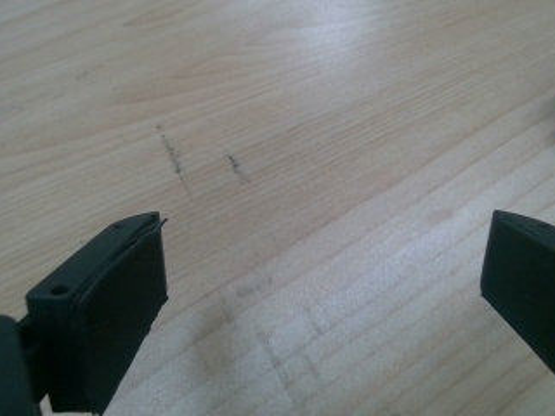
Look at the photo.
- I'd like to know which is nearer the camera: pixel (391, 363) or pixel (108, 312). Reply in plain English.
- Of pixel (391, 363) and pixel (108, 312), the camera is closer to pixel (108, 312).
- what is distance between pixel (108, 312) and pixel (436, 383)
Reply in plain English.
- The estimated distance from pixel (436, 383) to pixel (108, 312) is 9.1 cm.
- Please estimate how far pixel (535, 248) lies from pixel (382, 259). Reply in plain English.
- The estimated distance from pixel (382, 259) to pixel (535, 248) is 5.4 cm.
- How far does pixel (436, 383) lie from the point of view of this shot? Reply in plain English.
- By my estimate, pixel (436, 383) is 10.7 cm from the camera.
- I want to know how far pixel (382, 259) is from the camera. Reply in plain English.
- Looking through the camera, pixel (382, 259) is about 12.7 cm away.
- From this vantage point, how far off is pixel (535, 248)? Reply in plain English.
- The estimated depth of pixel (535, 248) from the camera is 7.7 cm.
